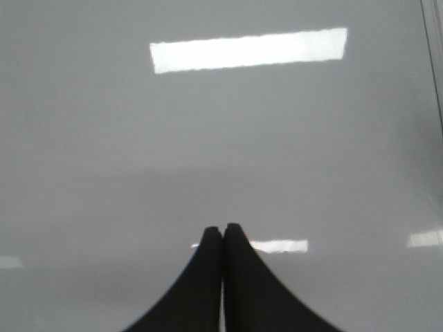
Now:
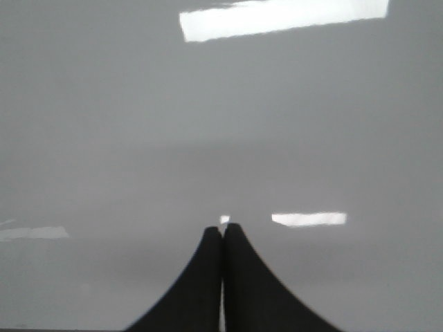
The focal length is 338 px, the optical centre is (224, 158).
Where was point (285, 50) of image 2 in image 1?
[250, 85]
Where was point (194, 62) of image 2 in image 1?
[163, 92]
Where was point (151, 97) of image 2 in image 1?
[118, 124]
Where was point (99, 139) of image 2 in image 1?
[61, 164]
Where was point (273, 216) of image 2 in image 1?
hidden
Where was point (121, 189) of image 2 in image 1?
[81, 216]
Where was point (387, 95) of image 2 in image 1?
[342, 130]
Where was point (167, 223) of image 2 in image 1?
[128, 251]
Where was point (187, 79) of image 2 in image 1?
[154, 108]
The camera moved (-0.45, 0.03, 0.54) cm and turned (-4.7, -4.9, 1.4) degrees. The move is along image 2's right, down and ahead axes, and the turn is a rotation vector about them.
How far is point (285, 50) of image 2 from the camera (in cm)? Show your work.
Same point in image 1: (250, 85)
Lens distortion: small
With the camera's turn undone = (250, 85) rotated by (4.7, 4.9, -1.4) degrees = (278, 53)
Disparity in x = 278 − 285 = -7 px, too small to triangulate
Estimated depth ≈ 24.6 cm
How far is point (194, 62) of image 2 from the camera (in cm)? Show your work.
Same point in image 1: (163, 92)
Lens distortion: small
With the camera's turn undone = (163, 92) rotated by (4.7, 4.9, -1.4) degrees = (190, 65)
Disparity in x = 190 − 194 = -4 px, too small to triangulate
Estimated depth ≈ 25.2 cm
